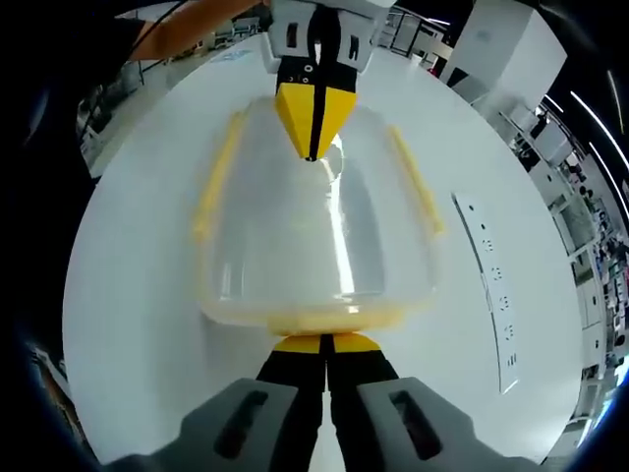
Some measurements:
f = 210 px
What is the depth value of the yellow latch at 319,321 (m)?
about 0.084m
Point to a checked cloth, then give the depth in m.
I can't find the checked cloth in this picture.
What depth would a depth sensor at the camera report for the spot at pixel 403,273 (m)?
about 0.192m
